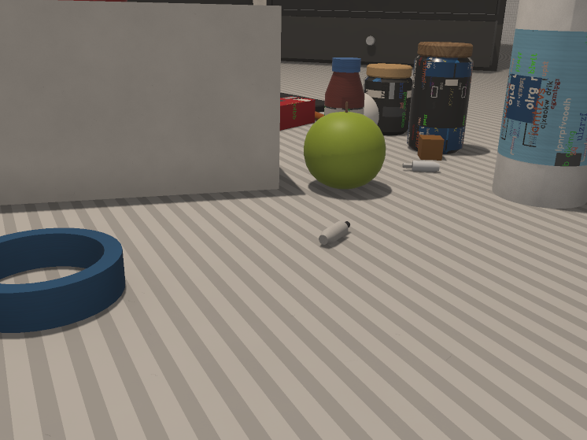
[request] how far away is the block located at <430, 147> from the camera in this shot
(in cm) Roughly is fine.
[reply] About 70cm.
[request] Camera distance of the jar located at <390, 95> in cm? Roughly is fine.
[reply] That's 81cm.
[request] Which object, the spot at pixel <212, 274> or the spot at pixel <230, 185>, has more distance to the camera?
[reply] That would be the spot at pixel <230, 185>.
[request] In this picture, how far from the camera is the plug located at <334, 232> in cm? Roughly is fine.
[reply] 44cm from the camera.
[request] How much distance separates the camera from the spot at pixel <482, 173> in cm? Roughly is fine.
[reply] That's 65cm.
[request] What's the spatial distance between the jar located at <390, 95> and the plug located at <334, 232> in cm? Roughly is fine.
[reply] About 43cm, straight-line.
